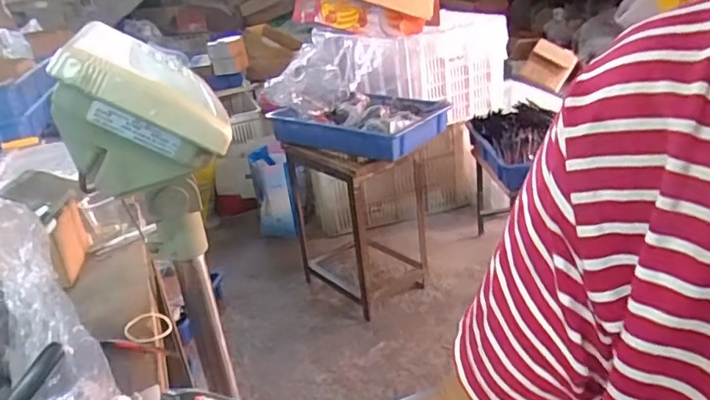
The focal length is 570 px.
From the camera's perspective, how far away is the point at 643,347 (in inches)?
8.53

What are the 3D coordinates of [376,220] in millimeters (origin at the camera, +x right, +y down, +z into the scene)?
(76, 71, 2017)

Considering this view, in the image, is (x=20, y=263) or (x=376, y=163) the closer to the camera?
(x=20, y=263)

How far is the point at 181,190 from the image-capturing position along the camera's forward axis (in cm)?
63.0

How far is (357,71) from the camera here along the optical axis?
71.88 inches

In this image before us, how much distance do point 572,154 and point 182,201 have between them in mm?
496

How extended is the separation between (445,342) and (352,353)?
23.8 centimetres

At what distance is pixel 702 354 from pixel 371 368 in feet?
4.192

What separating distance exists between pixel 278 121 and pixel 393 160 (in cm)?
34.3

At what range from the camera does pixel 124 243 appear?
0.747 m

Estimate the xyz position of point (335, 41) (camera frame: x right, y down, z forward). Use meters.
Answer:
(-0.066, -0.537, 1.946)

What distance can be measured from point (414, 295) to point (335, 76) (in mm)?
679

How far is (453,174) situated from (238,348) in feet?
3.087

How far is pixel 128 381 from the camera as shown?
1.669ft

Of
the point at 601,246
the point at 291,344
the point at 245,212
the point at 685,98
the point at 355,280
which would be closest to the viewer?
the point at 685,98

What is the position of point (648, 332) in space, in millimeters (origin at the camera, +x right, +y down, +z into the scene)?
(109, 49, 214)

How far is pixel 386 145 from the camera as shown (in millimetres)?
1381

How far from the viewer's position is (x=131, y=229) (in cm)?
77.4

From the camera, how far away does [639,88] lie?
0.684 feet

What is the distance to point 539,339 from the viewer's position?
26.7 cm

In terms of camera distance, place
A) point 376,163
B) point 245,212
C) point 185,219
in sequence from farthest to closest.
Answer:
1. point 245,212
2. point 376,163
3. point 185,219

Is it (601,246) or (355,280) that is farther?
(355,280)
